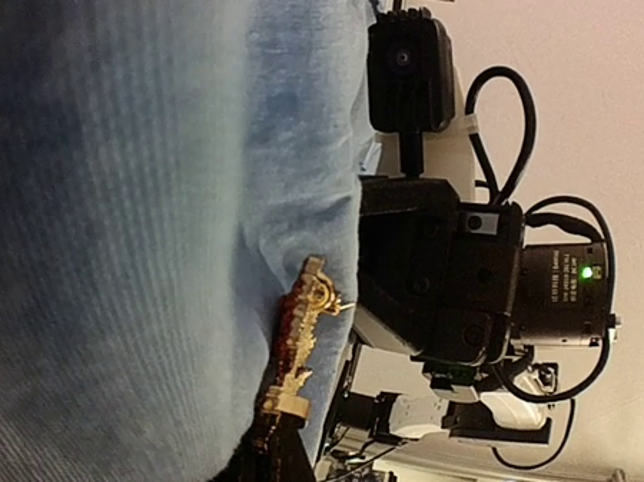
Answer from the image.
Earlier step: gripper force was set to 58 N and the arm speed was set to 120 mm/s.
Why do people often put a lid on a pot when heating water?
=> A lid keeps heat in, so the water boils sooner.
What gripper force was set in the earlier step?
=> The gripper force was set to 58 N.
What's the distance to the brooch @ (298,338) from the camera position?
=> 10.5cm
How far away from the viewer does point (611,412) sit?
=> 90.3cm
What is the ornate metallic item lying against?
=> It is against the blue cloth.
Quick one: depth of point (389,442)?
=> 75.0cm
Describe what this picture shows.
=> A sideways close view shows blue cloth with an ornate gold-coloured item against it, and black and white robot equipment in front of a pale wall.
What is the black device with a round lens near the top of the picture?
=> A small camera
